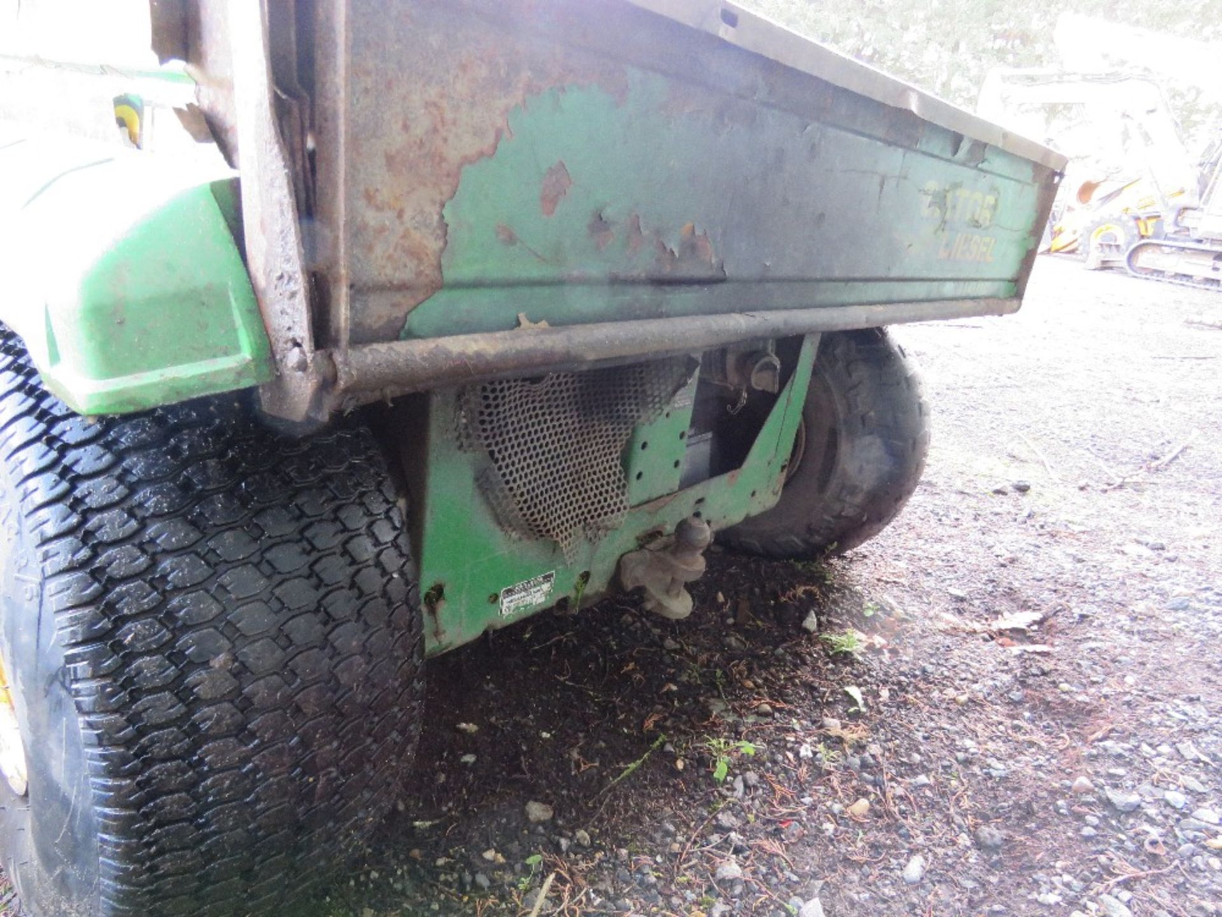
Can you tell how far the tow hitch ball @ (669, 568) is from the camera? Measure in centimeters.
182.2cm, roughly.
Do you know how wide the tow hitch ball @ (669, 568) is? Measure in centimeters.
Approximately 11.3cm.
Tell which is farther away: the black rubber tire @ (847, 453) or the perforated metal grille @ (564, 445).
The black rubber tire is the more distant one.
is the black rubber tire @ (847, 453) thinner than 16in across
yes
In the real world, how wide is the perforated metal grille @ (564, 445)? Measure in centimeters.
I'd say 34.1cm.
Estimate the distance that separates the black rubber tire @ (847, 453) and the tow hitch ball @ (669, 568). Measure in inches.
Just about 24.4in.
